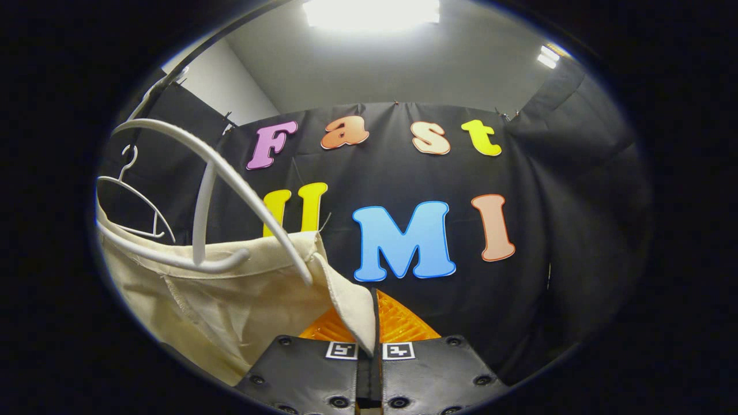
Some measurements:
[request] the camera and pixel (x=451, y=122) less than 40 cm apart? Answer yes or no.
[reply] no
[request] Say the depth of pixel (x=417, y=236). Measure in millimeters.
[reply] 599 mm
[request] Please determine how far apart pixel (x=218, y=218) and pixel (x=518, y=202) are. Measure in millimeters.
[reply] 1399 mm
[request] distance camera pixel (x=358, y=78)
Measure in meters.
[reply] 1.687 m
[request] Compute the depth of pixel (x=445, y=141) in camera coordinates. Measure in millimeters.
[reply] 746 mm
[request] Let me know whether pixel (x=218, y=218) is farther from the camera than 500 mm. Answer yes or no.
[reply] yes
